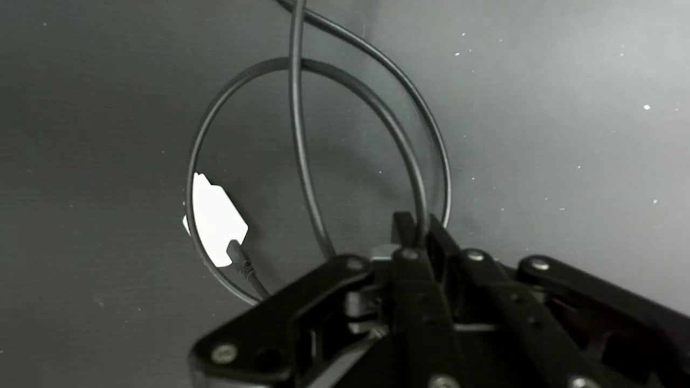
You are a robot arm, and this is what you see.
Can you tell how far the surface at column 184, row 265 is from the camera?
344 millimeters
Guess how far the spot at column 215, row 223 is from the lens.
330 millimeters
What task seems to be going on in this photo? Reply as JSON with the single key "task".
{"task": "handling a black cable with a gripper"}
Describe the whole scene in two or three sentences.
A black gripper with visible screws reaches in from the bottom of the view over a dark grey surface dotted with small pale specks. A black cable loops across the middle, and a small white object with a black plug at one end lies to the left.
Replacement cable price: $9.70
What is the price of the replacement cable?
The replacement cable costs $9.70.
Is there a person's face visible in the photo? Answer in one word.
No
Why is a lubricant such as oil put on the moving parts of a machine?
It reduces friction and wear between the parts so they move smoothly.
